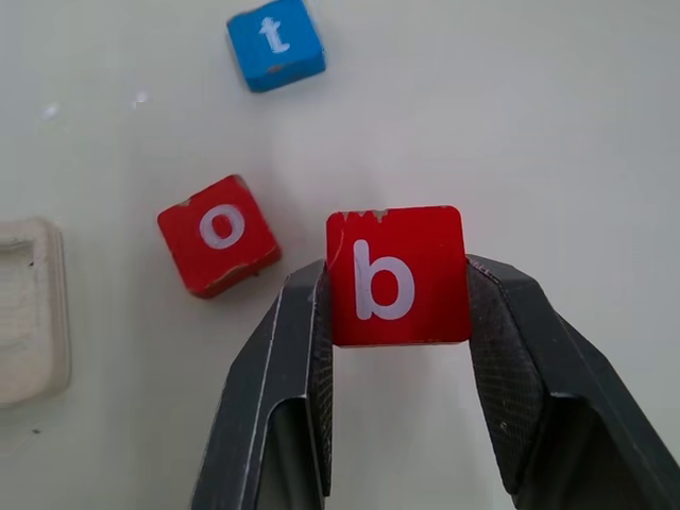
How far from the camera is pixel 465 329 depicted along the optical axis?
0.306 feet

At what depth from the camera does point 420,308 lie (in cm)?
9.5

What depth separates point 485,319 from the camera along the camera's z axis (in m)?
0.08

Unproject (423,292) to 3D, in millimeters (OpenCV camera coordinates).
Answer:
(21, 9, 96)

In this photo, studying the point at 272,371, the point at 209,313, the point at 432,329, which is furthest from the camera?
the point at 209,313

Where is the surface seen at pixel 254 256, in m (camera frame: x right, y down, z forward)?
(-0.024, 0.001, 0.126)

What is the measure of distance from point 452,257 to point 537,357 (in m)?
0.04

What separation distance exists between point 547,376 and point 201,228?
10.3 cm

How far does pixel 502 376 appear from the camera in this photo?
0.07 m

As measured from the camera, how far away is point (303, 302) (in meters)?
0.08

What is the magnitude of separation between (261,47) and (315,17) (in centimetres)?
3.2

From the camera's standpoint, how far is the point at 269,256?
0.421ft

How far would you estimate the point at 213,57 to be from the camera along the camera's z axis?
16.7cm

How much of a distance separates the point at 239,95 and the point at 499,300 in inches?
5.08

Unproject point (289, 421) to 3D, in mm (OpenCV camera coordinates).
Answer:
(-7, 25, 62)

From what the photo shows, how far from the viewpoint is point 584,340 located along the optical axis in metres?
0.07

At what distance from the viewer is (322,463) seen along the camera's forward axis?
0.07 meters

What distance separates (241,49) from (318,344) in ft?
0.42

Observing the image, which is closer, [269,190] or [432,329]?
[432,329]

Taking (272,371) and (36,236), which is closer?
(272,371)

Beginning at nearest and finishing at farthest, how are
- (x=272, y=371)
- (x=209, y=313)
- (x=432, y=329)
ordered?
(x=272, y=371)
(x=432, y=329)
(x=209, y=313)

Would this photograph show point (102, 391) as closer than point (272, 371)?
No

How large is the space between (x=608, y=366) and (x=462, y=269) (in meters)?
0.04
